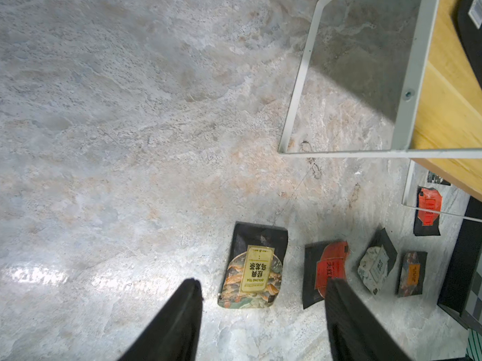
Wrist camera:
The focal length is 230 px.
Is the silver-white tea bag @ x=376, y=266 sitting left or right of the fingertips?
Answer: My answer: right.
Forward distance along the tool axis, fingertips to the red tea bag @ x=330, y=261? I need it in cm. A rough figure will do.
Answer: 17 centimetres from the fingertips.
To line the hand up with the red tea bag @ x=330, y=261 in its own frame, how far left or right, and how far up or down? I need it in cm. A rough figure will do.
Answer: The in-plane displacement from the gripper axis to the red tea bag @ x=330, y=261 amounts to 9 centimetres right and 18 centimetres down.
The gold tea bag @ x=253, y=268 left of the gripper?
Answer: yes
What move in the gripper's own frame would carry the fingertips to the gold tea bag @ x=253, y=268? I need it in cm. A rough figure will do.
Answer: Go 1 centimetre left, 14 centimetres down and 13 centimetres forward.
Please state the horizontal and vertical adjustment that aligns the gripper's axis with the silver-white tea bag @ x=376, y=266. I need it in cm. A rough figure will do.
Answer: Shift 18 centimetres right and 23 centimetres down.
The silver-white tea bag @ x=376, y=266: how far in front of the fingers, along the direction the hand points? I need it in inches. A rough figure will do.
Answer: About 8 inches along the axis.
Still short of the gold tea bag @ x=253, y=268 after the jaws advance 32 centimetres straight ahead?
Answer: no
